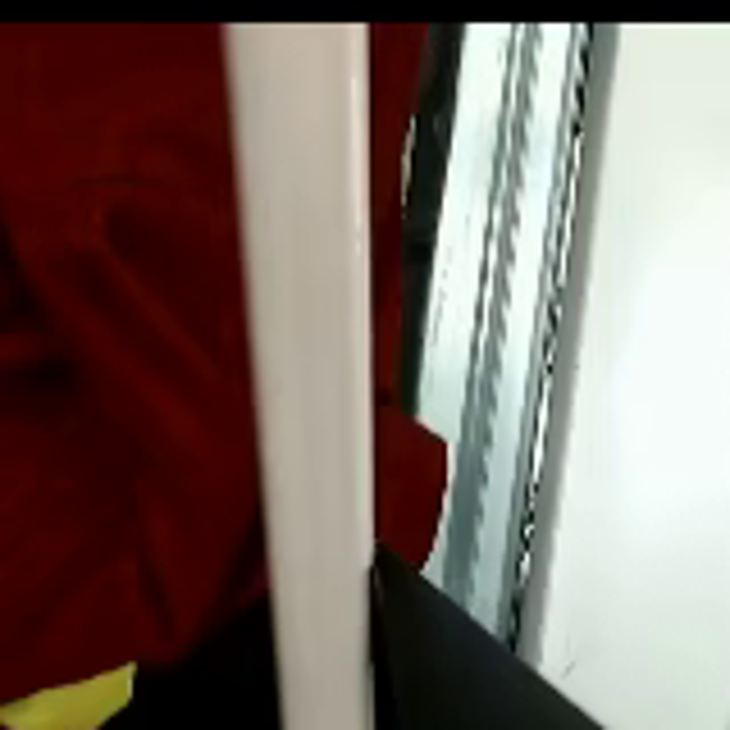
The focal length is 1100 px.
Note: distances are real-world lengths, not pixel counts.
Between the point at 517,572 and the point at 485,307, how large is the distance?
74 mm

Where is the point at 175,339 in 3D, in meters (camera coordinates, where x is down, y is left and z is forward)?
(-0.006, 0.042, 0.240)

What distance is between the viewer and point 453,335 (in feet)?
0.989

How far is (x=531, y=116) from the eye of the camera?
306 millimetres

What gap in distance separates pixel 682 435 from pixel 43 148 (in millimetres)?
187

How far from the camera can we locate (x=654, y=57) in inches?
12.27

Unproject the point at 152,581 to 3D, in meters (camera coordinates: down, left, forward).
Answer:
(0.050, 0.049, 0.248)

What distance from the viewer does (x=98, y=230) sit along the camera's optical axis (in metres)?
0.238

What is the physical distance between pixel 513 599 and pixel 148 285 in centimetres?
13.5

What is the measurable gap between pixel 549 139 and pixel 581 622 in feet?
0.440

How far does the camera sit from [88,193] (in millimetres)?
240

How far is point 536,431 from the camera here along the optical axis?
304 millimetres

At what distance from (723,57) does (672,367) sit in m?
0.088

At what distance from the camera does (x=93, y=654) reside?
255 millimetres

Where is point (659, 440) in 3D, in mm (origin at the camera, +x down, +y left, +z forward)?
(21, -82, 310)

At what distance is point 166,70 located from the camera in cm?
25.0

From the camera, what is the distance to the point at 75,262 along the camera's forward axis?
0.781ft

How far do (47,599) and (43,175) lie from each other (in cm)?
9.9
